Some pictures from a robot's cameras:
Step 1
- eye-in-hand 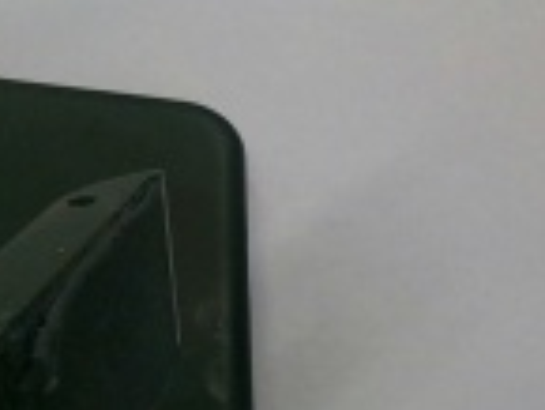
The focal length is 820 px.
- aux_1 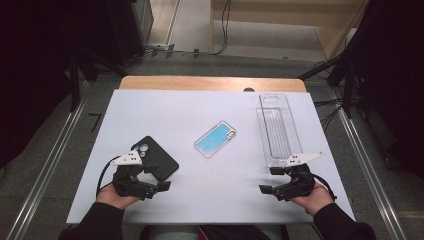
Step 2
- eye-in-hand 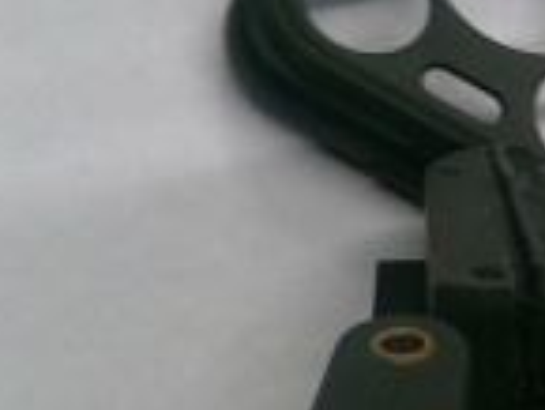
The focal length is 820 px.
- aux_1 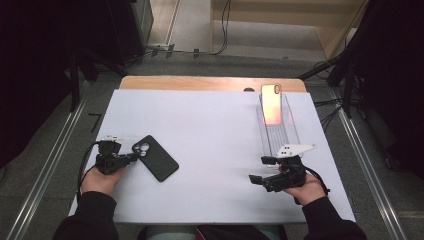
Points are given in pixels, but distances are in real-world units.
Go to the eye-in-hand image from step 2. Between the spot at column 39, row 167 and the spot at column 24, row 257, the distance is 1.2 centimetres.
